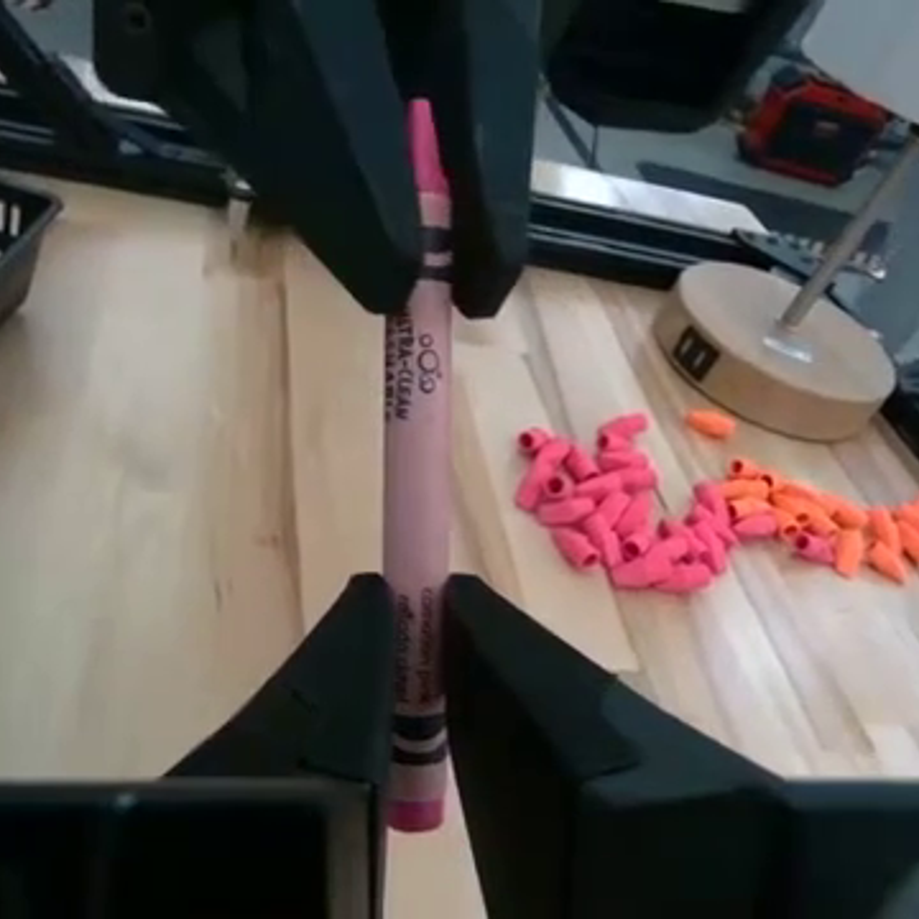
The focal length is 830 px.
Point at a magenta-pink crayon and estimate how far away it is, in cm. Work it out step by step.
Location: (407, 409)
Edges: (414, 831), (422, 101)
Apparent span = √((422 − 414)² + (831 − 101)²) = 730 px
Real span ≈ 9.8 cm
Distance = focal length × real span ÷ apparent span = 830 × 9.8 ÷ 730 = 11.1 cm
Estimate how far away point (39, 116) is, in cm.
48.1
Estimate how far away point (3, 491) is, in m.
0.312
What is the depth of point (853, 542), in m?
0.407
